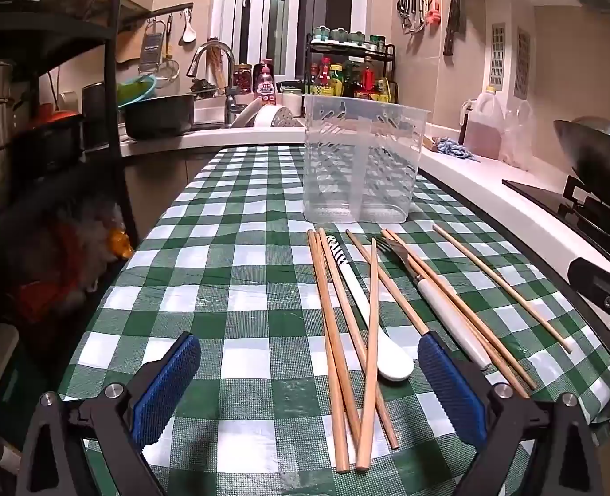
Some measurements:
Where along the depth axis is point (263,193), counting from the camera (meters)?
~0.413m
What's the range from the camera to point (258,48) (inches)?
~43.0in
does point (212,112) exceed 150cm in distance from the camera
nope
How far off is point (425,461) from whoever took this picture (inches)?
~3.9in
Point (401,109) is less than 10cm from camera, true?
nope
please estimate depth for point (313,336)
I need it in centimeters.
~18.3cm
